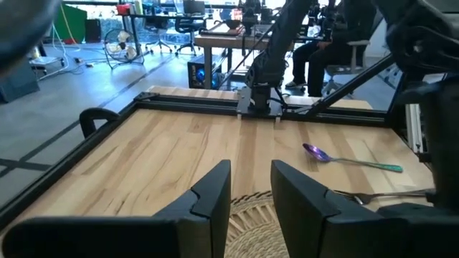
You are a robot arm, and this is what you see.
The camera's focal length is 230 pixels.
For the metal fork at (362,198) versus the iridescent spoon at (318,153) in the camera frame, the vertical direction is down.
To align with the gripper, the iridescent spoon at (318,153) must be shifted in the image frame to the left.
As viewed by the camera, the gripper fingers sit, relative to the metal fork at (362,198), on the left.
